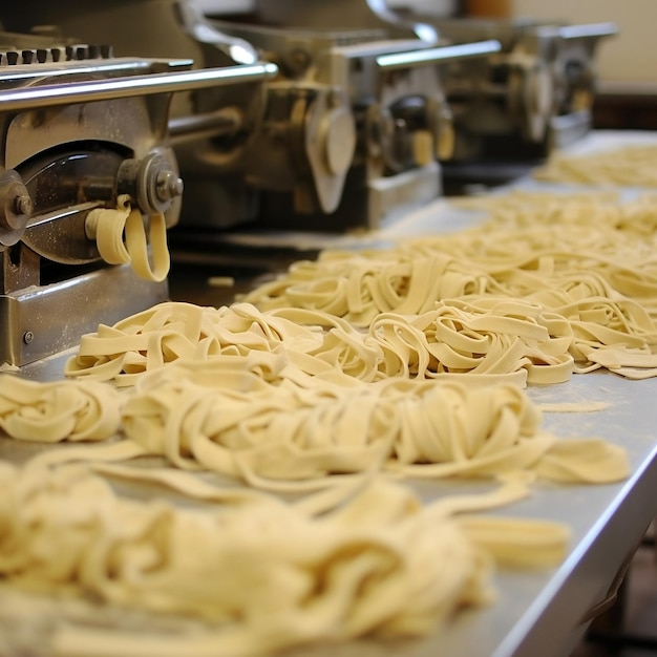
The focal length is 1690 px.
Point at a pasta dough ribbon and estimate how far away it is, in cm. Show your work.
Position in the image: (133, 239)
Opposite edges: (93, 209), (168, 269)
Size in pixels = √((168 - 93)² + (269 - 209)²) = 96 px
Actual size ≈ 8.0 cm
Distance from the camera = focal length × actual size / size in pixels = 1690 × 8.0 / 96 = 140.8 cm
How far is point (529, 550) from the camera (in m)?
1.077
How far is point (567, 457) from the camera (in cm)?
117.9
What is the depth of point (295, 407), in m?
1.212
